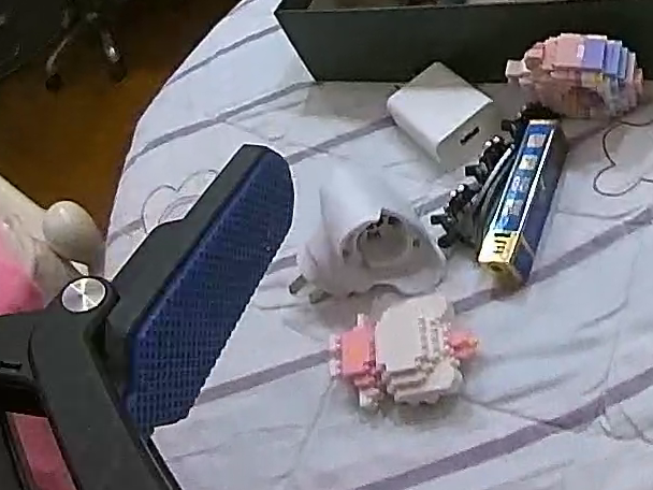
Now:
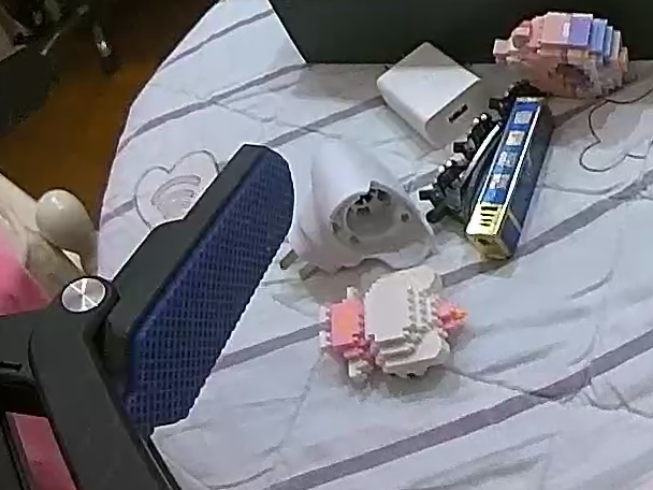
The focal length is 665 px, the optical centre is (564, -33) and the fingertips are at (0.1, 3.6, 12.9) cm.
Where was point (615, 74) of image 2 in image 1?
[630, 96]
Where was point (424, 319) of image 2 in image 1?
[436, 349]
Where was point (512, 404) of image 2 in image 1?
[526, 433]
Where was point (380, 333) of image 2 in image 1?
[392, 363]
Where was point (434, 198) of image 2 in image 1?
[445, 223]
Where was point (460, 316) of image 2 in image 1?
[472, 344]
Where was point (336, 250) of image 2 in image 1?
[346, 276]
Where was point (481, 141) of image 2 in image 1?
[493, 164]
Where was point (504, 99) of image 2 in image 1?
[516, 121]
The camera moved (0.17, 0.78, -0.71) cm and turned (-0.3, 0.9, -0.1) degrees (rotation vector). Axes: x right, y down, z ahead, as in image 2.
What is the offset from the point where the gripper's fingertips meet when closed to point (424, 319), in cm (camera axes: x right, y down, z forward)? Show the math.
In image 1: (436, 349)
Lens distortion: too large to triangulate
Depth by eye ≈ 22.6 cm
Right of the camera ≈ -5.4 cm
Down from the camera ≈ 13.6 cm
From the fingertips = (right, down, depth) - fingertips = (-5.4, 13.6, 22.6) - (0.1, 3.6, 12.9) = (-5.5, 10.0, 9.7) cm
Is that point where the fingertips would close? no
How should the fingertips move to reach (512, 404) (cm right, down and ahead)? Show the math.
In image 1: (526, 433)
Lens distortion: too large to triangulate
Depth by eye ≈ 20.8 cm
Right of the camera ≈ -1.9 cm
Down from the camera ≈ 16.3 cm
From the fingertips = (right, down, depth) - fingertips = (-1.9, 16.3, 20.8) - (0.1, 3.6, 12.9) = (-2.0, 12.7, 7.9) cm
Is that point where the fingertips would close? no
